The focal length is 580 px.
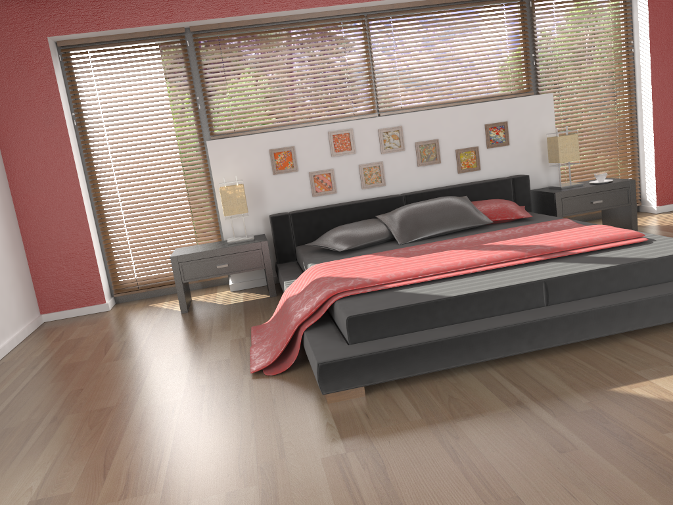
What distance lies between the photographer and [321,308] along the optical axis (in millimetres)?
2841

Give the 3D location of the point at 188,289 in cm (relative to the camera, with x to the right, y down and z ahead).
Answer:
(-115, 29, 453)

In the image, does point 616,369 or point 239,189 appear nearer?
point 616,369

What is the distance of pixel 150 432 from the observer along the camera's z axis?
7.77ft

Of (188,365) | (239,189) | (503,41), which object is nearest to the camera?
(188,365)

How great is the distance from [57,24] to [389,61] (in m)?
2.58

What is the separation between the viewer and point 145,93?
15.1ft

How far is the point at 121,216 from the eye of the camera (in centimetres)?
474

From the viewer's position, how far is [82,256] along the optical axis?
15.0 ft

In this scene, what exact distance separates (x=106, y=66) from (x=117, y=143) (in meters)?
0.60

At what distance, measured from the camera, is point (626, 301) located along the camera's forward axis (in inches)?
100

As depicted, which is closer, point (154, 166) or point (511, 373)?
point (511, 373)

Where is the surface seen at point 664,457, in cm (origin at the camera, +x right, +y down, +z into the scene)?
(97, 60, 172)

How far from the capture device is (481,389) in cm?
233

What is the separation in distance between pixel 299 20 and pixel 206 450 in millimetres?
3703

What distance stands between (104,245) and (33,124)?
105 cm

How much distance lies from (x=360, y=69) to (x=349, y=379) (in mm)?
3251

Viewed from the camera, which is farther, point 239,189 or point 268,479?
point 239,189

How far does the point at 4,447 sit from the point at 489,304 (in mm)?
2156

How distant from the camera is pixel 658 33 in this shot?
16.7 ft

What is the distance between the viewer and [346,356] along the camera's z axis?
238 centimetres

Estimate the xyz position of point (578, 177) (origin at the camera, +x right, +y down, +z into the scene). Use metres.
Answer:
(2.23, -0.69, 5.38)

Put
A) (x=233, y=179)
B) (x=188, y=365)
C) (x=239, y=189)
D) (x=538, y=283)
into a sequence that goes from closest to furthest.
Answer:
(x=538, y=283) < (x=188, y=365) < (x=239, y=189) < (x=233, y=179)
